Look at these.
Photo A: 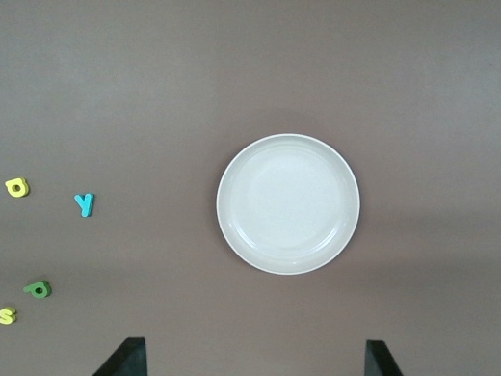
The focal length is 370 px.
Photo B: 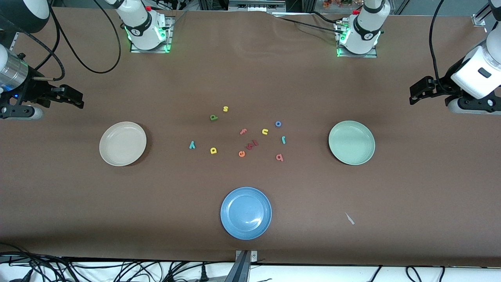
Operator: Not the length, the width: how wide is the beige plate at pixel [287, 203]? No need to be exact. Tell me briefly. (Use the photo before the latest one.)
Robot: 20 cm
